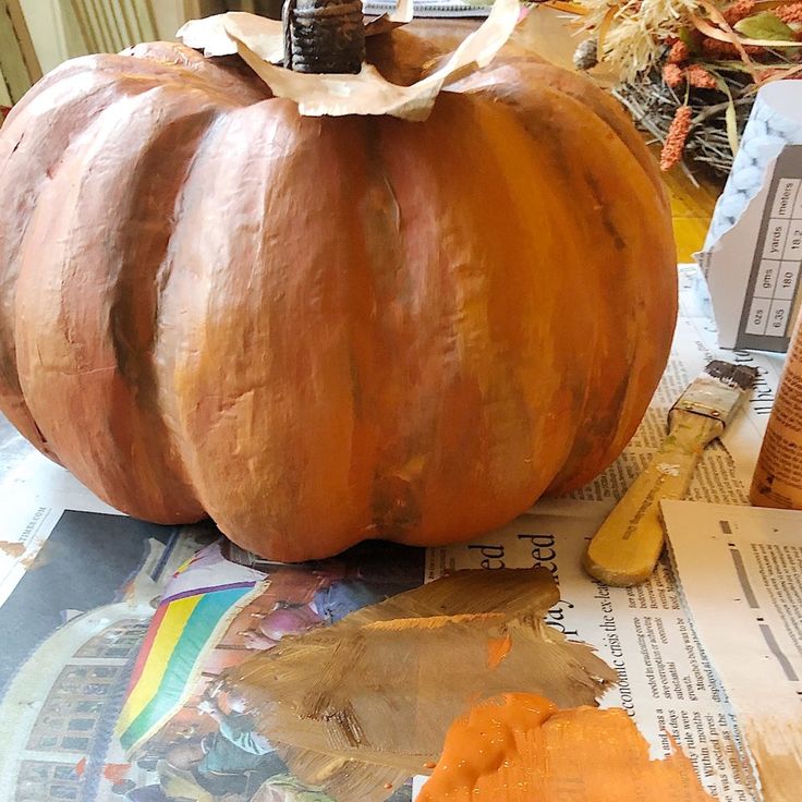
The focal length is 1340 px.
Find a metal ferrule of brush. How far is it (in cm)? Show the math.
Location: (709, 399)
Edges: (677, 401), (740, 399)
Size in the image = √((740 - 677)² + (401 - 399)²) = 63 px
Actual size ≈ 2.8 cm
Distance from the camera = focal length × actual size / size in the image = 1340 × 2.8 / 63 = 59.6 cm
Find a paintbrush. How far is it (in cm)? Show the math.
Location: (666, 475)
Edges: (603, 580), (733, 366)
Size in the image = √((733 - 603)² + (580 - 366)²) = 250 px
Actual size ≈ 10.3 cm
Distance from the camera = focal length × actual size / size in the image = 1340 × 10.3 / 250 = 55.2 cm
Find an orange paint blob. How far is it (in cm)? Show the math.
Location: (554, 757)
Edges: (445, 751), (693, 770)
Size in the image = √((693 - 445)² + (770 - 751)²) = 249 px
Actual size ≈ 8.2 cm
Distance from the camera = focal length × actual size / size in the image = 1340 × 8.2 / 249 = 44.1 cm
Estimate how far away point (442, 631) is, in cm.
48.8
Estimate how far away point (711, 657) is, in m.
0.477
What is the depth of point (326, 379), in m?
0.451
